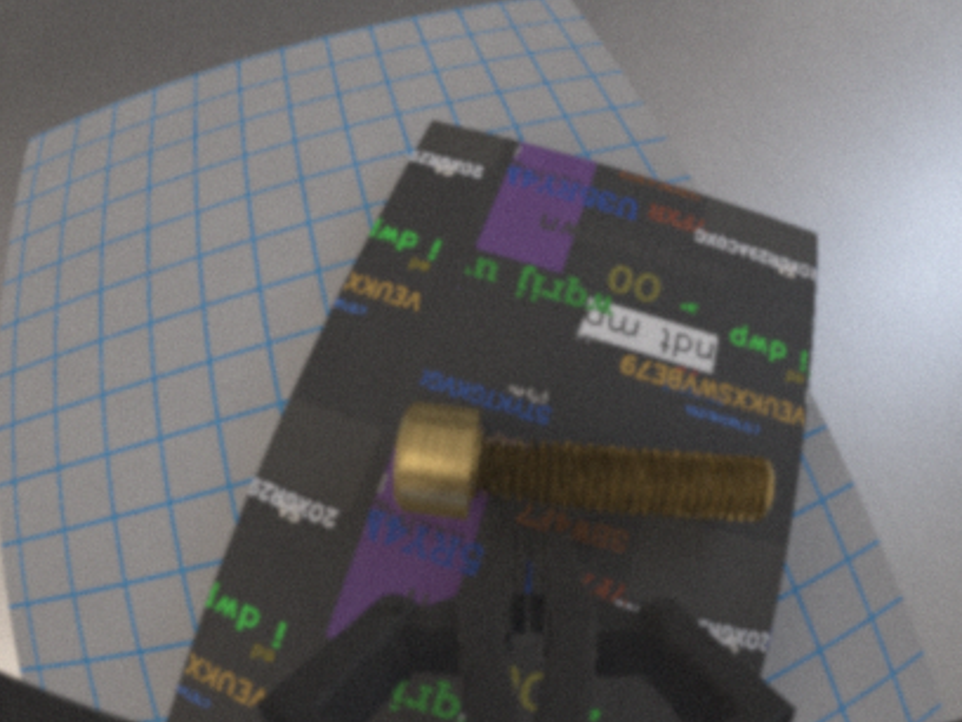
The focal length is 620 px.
How far forward of the tool tip is the book, along the tool axis?
[A] 1.5 cm [B] 3.2 cm
Answer: [B]
Looking at the image, how far left or right of the fingertips is the book?
Answer: Right: 0.4 cm
How far forward until the jaws are level with the point at 838,220?
[A] 18.0 cm [B] 8.7 cm
Answer: [B]
Looking down the gripper's axis, how far ahead of the tips is the point at 229,244?
[A] 18.8 cm [B] 3.4 cm [C] 6.0 cm [D] 10.6 cm
Answer: [C]
